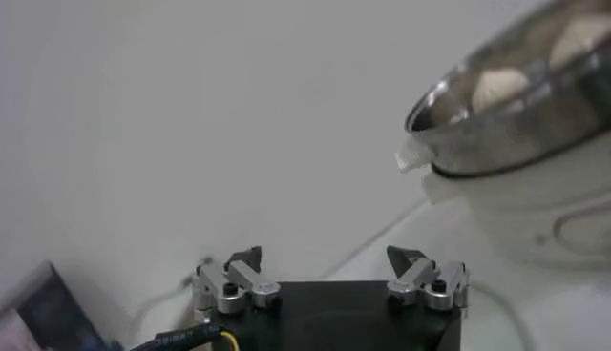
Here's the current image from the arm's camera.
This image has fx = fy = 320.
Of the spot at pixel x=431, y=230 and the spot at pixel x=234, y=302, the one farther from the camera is the spot at pixel x=431, y=230.
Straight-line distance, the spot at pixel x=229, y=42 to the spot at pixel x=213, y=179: 30.2 centimeters.
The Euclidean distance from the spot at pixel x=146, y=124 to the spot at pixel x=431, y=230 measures 65.0 centimeters.
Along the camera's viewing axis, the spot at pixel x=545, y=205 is 31.4 centimeters out.
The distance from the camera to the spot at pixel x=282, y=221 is 74.5 centimeters.
